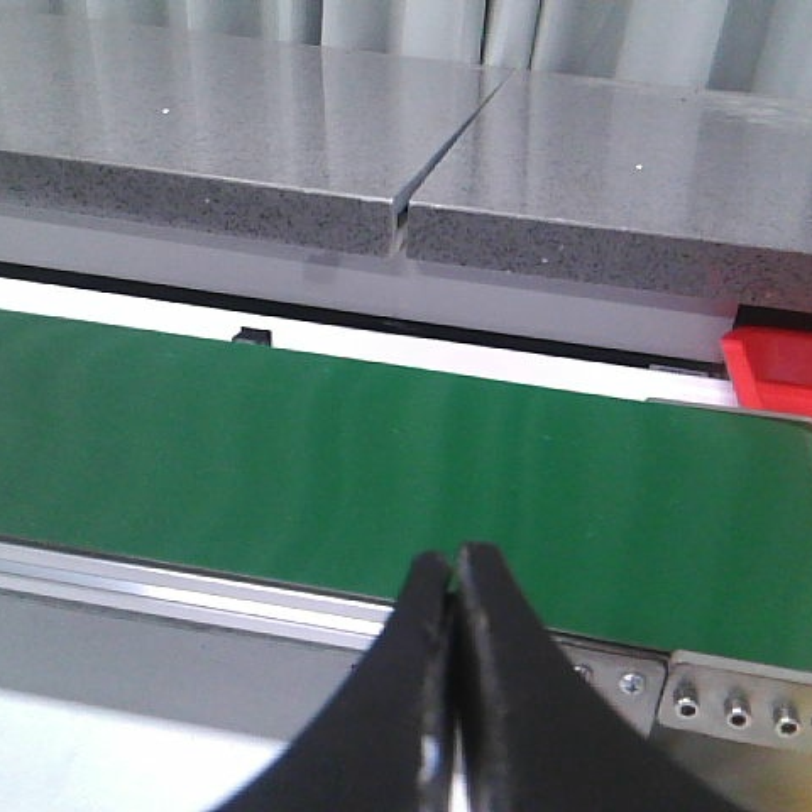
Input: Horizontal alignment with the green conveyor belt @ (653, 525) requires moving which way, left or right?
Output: My answer: right.
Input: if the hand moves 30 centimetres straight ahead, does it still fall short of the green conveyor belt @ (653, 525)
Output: No.
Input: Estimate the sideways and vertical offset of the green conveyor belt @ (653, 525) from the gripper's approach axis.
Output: You'd move 6.9 centimetres to the right and 8.0 centimetres down.
